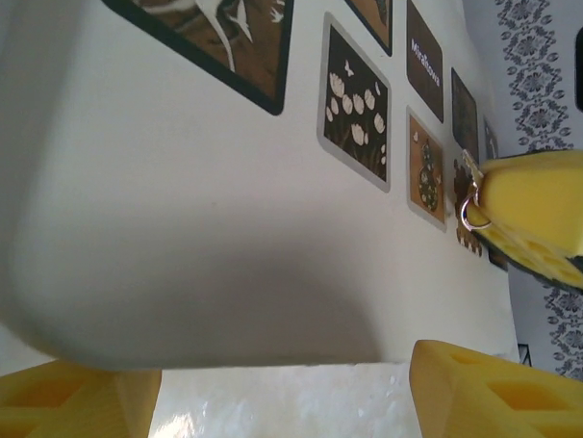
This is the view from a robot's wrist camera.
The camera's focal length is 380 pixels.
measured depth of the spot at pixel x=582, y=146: 58.3 centimetres
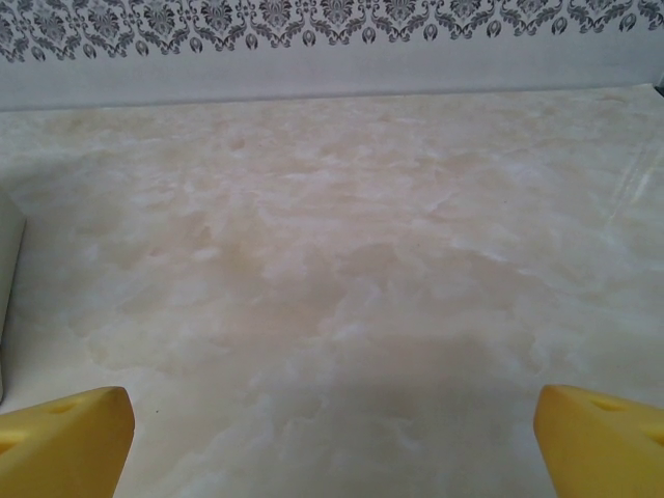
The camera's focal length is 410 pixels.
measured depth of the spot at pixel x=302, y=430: 17.8 centimetres
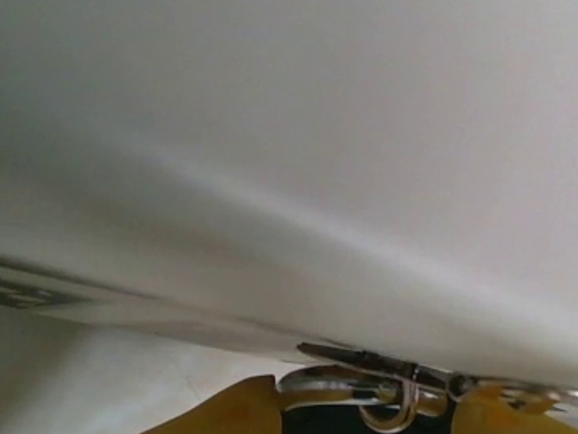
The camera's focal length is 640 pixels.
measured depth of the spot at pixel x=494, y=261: 4.5 centimetres
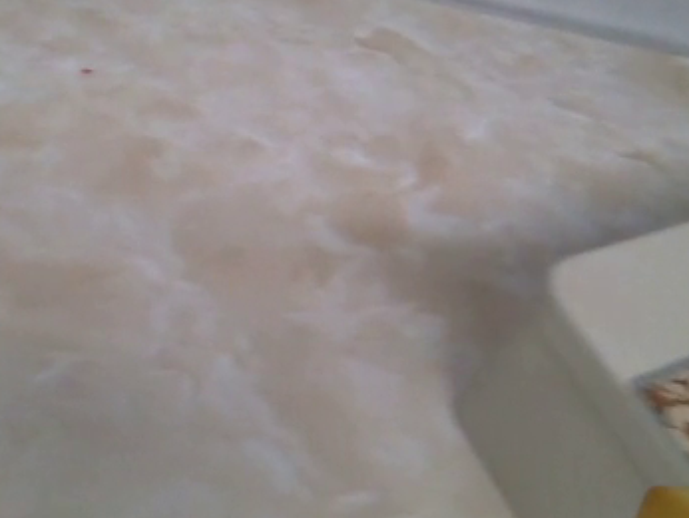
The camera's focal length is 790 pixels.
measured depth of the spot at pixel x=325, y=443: 29.1 centimetres
